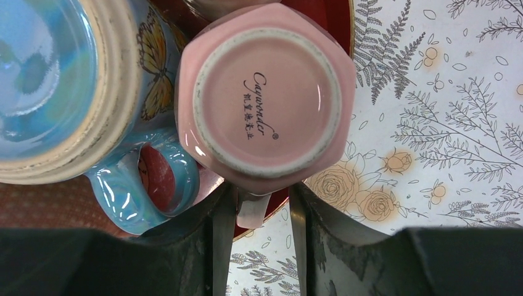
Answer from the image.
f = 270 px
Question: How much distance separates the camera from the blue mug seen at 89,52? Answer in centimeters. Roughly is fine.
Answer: approx. 8 centimetres

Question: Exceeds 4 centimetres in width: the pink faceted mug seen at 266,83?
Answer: yes

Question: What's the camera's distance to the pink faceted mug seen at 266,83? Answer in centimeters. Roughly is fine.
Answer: approx. 9 centimetres

